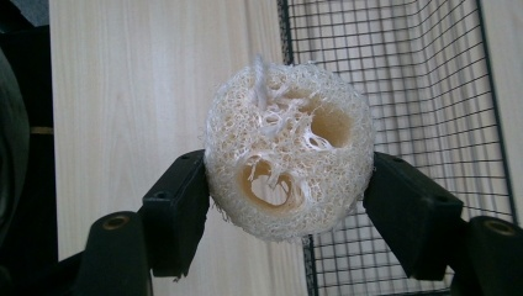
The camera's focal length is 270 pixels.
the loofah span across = 2.1 in
